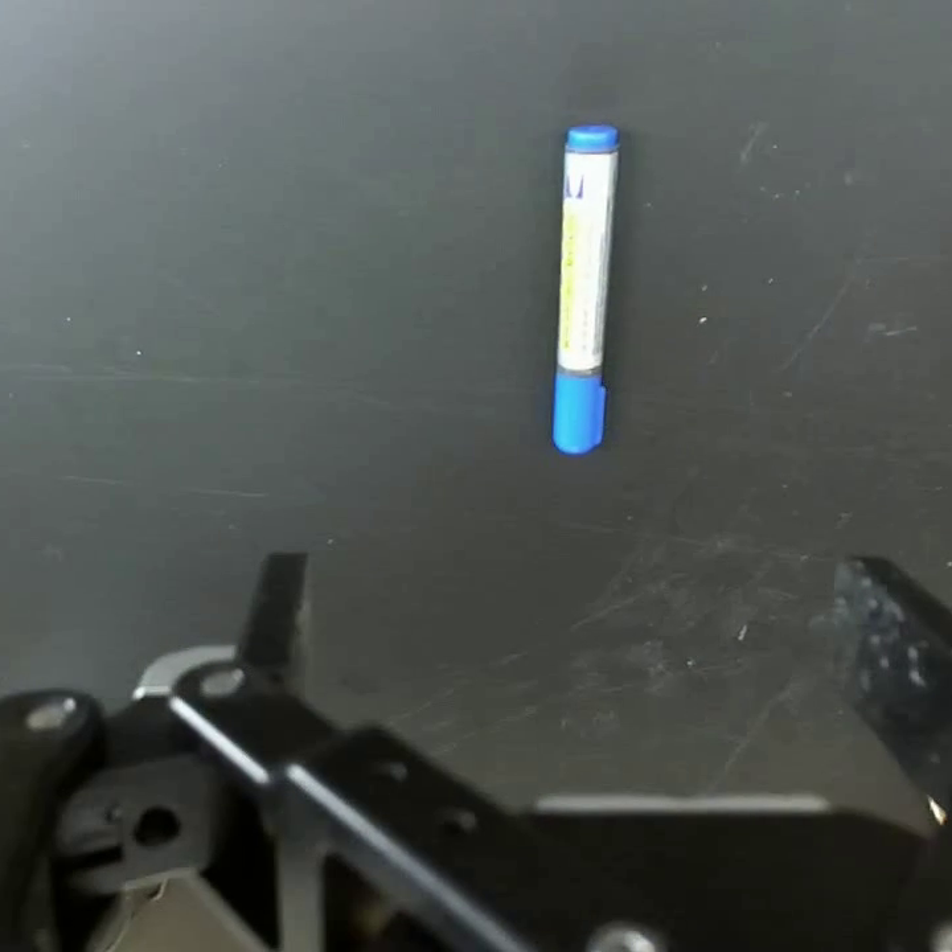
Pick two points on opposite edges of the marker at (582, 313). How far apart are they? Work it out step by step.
Actual span ≈ 13.0 cm
Opposite edges: (575, 454), (593, 125)
Span in pixels = √((593 − 575)² + (454 − 125)²) = 329 px
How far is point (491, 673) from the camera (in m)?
0.49
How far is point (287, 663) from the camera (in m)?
0.13
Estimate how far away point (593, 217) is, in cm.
35.0
